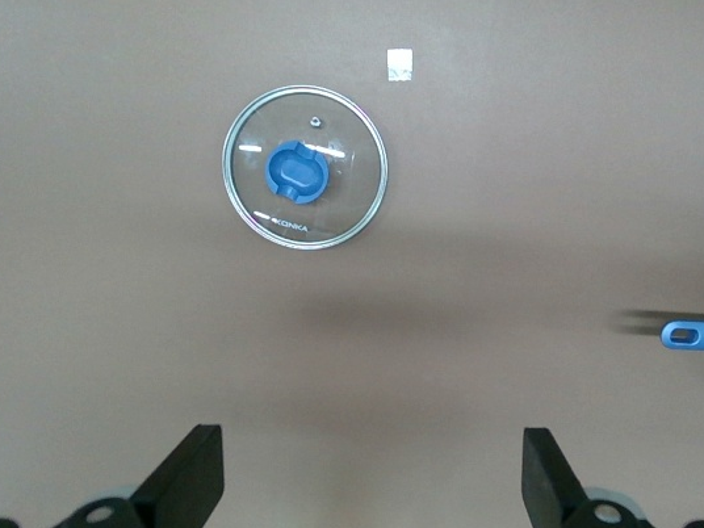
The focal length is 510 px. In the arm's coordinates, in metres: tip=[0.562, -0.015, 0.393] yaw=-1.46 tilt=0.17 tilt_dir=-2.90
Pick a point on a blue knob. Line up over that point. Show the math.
Blue knob: pixel (296, 167)
Where the gripper would land: (389, 209)
Error right in the picture ≈ -0.092 m
Error up in the picture ≈ 0.050 m
Picture right, in the arm's axes = (cos(yaw), sin(yaw)) = (cos(-1.46), sin(-1.46)) = (0.111, -0.994)
Picture up, in the arm's axes = (-sin(yaw), cos(yaw)) = (0.994, 0.111)
Move = error right * picture right + error up * picture up = -0.092 * (0.111, -0.994) + 0.050 * (0.994, 0.111) = (0.039, 0.097) m
Target = tip + move = (0.562, -0.015) + (0.039, 0.097) = (0.601, 0.082) m
Length of the move = sqrt(0.039^2 + 0.097^2) = 0.105 m
Already lined up (within 0.02 m)? 0.105 >= 0.02, so no
